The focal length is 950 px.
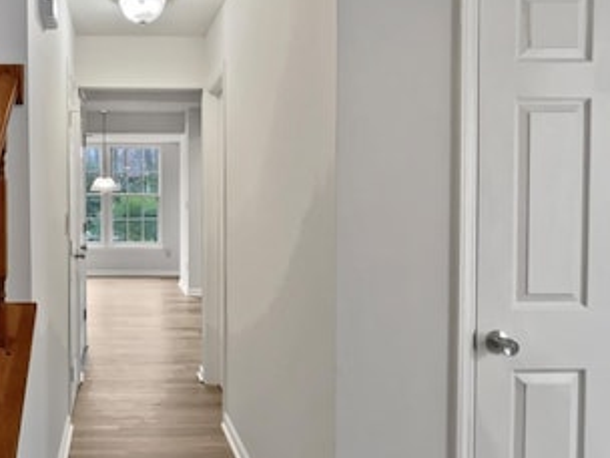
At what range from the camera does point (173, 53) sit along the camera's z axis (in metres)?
6.90

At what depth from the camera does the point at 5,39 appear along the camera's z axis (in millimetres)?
3113

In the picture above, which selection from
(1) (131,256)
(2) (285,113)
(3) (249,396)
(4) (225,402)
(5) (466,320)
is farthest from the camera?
(1) (131,256)

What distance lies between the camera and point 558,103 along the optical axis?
2.82 meters

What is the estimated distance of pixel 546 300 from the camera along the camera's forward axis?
2802mm

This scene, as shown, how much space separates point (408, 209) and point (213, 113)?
4.06 meters

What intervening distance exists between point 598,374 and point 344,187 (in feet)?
3.05

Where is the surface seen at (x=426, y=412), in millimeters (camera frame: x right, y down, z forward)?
(352, 533, 2740)

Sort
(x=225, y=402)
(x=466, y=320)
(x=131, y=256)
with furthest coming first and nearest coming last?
(x=131, y=256) > (x=225, y=402) > (x=466, y=320)

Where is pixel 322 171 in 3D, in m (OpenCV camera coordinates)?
(0.05, -0.17, 2.95)

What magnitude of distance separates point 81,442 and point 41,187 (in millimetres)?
2089

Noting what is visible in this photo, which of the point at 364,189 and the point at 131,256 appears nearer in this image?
the point at 364,189

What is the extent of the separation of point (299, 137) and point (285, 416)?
1.05 metres

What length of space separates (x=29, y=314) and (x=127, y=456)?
2.23 meters

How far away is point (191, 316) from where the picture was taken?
1127cm

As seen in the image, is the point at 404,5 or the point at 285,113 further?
the point at 285,113

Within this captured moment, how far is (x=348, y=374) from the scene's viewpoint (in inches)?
107

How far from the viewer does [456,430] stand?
272 centimetres

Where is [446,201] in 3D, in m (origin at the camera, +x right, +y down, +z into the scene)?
(0.40, -0.07, 2.76)

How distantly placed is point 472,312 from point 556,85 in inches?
27.2

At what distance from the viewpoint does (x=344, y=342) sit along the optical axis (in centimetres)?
272

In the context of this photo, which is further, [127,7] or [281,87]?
[127,7]

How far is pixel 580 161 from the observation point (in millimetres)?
2826
